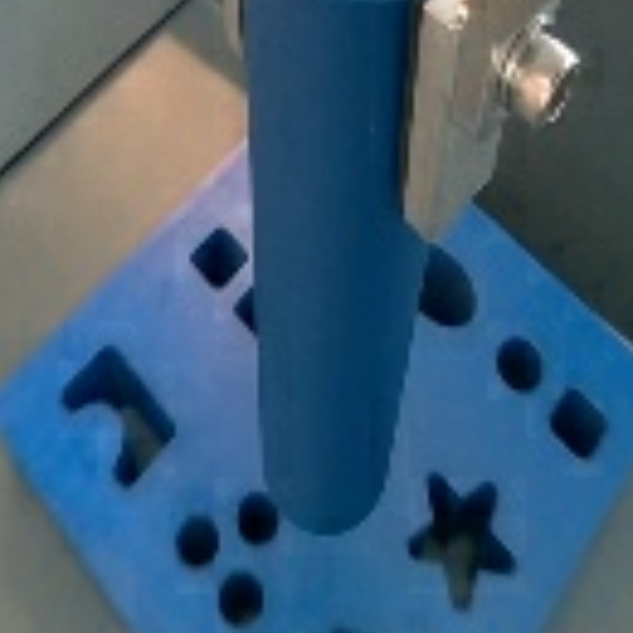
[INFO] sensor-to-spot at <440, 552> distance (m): 0.375
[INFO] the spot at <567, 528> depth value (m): 0.337
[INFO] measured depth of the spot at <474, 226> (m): 0.398
